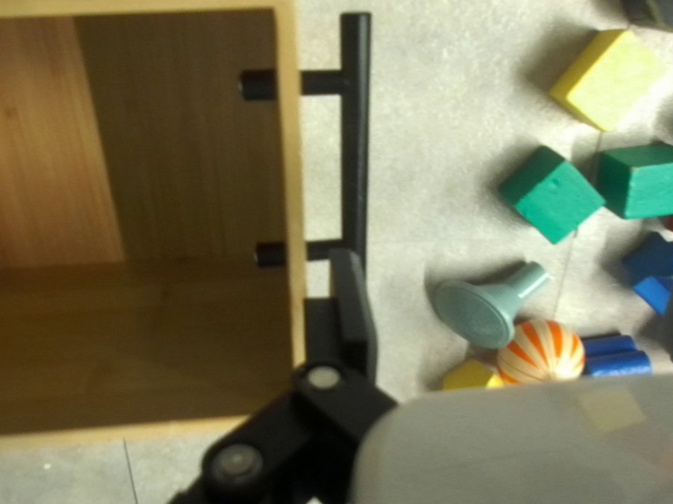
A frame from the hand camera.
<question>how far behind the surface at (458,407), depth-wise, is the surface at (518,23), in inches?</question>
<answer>8.7 inches</answer>
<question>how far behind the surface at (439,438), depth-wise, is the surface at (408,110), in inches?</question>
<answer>9.4 inches</answer>
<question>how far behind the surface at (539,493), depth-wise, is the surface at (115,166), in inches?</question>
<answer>8.7 inches</answer>
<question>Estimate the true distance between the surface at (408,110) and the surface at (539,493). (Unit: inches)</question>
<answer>10.6 inches</answer>
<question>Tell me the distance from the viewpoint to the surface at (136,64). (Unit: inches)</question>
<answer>10.5 inches</answer>
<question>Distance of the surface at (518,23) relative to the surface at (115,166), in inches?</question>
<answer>8.8 inches</answer>
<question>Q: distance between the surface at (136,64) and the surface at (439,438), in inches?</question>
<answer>9.8 inches</answer>
